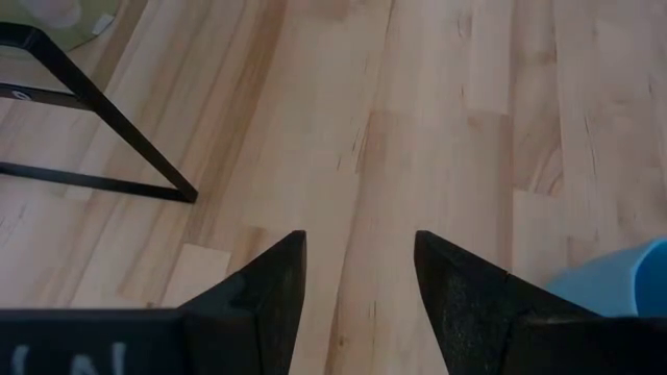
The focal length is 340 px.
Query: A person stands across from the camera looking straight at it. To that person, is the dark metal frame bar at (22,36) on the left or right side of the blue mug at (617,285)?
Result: right
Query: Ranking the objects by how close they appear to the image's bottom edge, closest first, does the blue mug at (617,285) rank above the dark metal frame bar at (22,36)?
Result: yes
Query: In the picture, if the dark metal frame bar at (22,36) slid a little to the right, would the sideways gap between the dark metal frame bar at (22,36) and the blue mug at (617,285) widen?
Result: no
